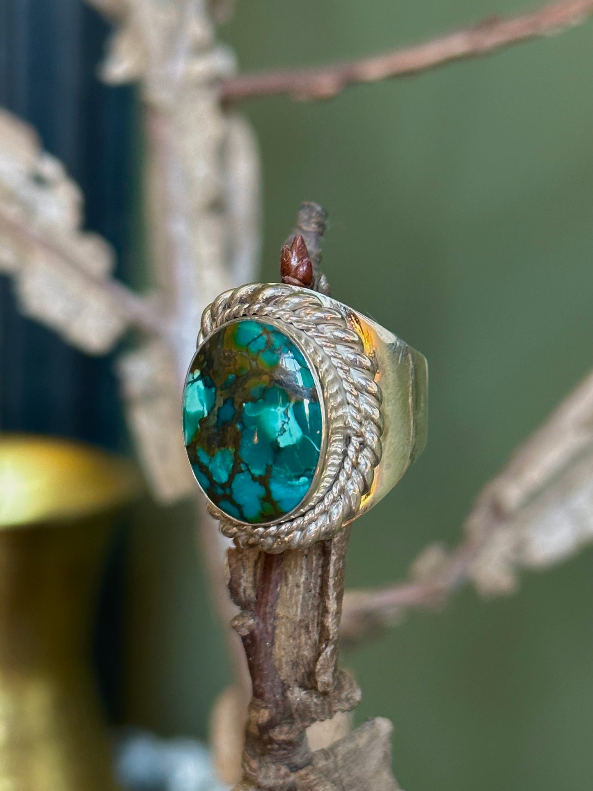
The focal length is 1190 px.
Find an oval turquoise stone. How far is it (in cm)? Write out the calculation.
Pixel: (251, 422)
Opposite edges: (243, 322), (261, 521)
Size in the image = √((261 - 243)² + (521 - 322)²) = 200 px
Real size ≈ 1.7 cm
Distance from the camera = focal length · real size / size in the image = 1190 · 1.7 / 200 = 10.1 cm
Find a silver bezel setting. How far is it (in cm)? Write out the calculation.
Pixel: (337, 411)
Opposite edges: (299, 288), (330, 537)
Size in the image = √((330 - 299)² + (537 - 288)²) = 251 px
Real size ≈ 2.1 cm
Distance from the camera = focal length · real size / size in the image = 1190 · 2.1 / 251 = 10.0 cm
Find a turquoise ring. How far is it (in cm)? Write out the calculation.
Pixel: (299, 413)
Opposite edges: (289, 546), (303, 290)
Size in the image = √((303 - 289)² + (546 - 290)²) = 256 px
Real size ≈ 2.2 cm
Distance from the camera = focal length · real size / size in the image = 1190 · 2.2 / 256 = 10.2 cm
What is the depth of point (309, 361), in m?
0.098
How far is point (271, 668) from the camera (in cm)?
10.7
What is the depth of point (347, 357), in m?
0.101
